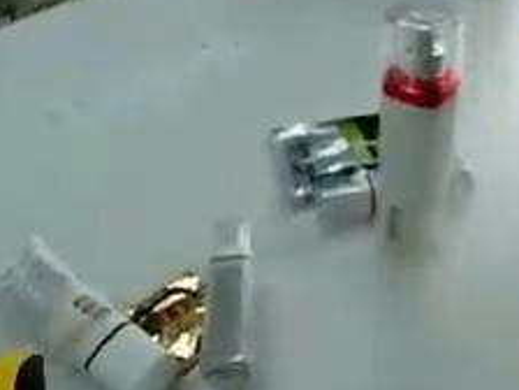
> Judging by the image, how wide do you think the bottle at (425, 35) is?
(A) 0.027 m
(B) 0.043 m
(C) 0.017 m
B
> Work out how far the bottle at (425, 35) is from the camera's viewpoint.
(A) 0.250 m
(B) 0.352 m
A
